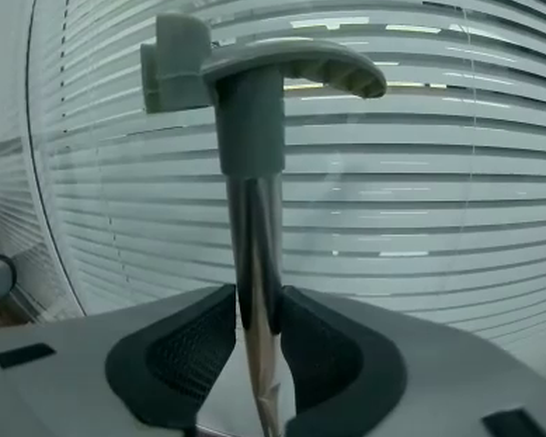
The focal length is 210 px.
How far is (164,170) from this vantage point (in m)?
0.194

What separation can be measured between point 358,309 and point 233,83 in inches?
3.62

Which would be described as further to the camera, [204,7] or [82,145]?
[82,145]

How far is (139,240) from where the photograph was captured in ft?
0.780

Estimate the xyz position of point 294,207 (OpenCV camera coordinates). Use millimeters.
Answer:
(18, -10, 184)

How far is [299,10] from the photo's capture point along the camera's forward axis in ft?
0.387

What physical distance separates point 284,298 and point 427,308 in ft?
0.662

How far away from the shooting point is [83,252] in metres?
0.280

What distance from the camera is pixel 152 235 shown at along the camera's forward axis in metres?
0.229

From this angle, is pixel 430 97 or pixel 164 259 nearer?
pixel 430 97

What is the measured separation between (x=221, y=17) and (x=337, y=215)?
0.200m

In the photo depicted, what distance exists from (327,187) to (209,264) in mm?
149

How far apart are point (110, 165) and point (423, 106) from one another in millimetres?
321

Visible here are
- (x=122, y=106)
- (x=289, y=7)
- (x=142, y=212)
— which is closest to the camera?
(x=289, y=7)

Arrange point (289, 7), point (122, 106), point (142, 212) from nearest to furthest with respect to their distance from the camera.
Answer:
point (289, 7)
point (122, 106)
point (142, 212)

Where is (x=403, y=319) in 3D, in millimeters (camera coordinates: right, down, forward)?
(48, 38, 70)

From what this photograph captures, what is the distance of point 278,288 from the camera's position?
97mm

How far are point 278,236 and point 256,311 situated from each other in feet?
0.127

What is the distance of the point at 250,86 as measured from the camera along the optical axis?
0.059 meters

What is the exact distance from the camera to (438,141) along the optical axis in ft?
0.456

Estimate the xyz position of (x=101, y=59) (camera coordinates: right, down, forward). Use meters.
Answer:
(-0.196, -0.175, 0.156)

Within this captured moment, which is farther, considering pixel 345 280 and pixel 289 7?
pixel 345 280

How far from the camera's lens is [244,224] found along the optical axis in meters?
0.081
